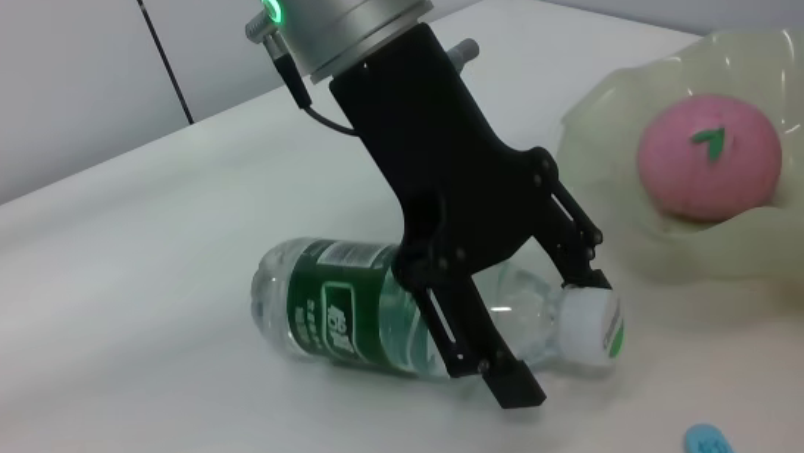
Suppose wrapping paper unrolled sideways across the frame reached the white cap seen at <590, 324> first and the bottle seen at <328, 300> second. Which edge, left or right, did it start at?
right
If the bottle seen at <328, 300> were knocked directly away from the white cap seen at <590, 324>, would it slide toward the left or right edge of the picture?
left
